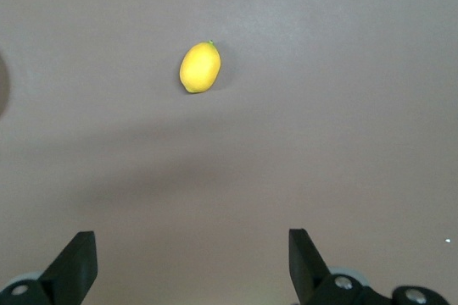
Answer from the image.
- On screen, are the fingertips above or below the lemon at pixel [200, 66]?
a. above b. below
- b.
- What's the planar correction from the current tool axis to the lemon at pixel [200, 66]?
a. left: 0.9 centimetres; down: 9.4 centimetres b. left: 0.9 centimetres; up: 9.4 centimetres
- b.
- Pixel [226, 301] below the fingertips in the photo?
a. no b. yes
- b.
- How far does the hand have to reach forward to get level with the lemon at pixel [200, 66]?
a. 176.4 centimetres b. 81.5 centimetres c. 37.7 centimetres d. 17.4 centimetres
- c.
